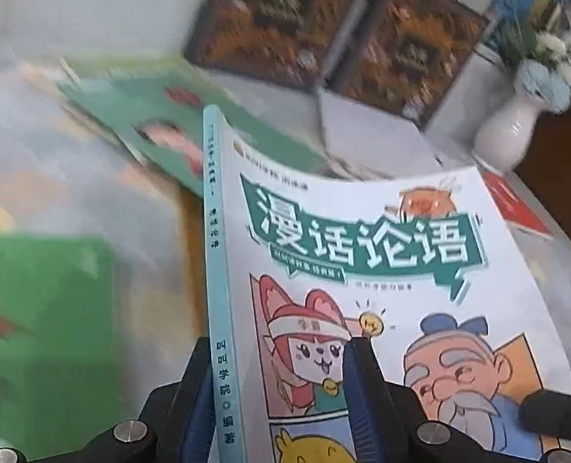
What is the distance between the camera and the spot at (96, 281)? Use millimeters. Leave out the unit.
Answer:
233
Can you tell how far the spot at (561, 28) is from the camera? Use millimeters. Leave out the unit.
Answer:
650
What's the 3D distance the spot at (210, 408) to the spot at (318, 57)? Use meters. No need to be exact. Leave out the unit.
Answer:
0.59
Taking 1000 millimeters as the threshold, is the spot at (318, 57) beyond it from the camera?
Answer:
No.
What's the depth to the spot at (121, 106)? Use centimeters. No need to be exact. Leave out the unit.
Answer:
37
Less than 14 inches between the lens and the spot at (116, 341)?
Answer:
Yes.
